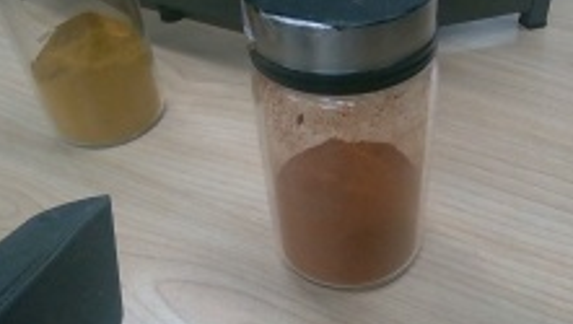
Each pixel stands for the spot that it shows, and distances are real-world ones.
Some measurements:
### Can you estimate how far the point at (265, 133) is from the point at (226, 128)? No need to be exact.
approximately 12cm

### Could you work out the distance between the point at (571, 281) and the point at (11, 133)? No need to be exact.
approximately 28cm

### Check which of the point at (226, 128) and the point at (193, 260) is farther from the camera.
the point at (226, 128)

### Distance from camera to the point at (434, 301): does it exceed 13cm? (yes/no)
yes

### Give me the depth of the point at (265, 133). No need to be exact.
approximately 18cm

